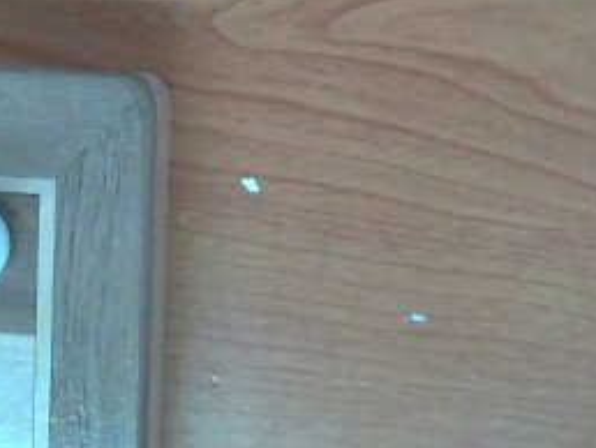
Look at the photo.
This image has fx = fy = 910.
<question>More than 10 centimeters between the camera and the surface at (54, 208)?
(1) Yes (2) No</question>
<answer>1</answer>
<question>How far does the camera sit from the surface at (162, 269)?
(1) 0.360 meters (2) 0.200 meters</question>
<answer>2</answer>
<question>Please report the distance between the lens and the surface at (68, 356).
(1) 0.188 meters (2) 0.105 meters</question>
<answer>1</answer>
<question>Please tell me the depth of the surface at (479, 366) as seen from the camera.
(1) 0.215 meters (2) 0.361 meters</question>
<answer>1</answer>
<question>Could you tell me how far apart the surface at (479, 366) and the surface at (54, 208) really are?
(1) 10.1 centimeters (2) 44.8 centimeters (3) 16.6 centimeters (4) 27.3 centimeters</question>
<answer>1</answer>
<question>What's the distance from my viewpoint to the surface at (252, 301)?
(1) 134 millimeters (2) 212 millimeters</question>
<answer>2</answer>
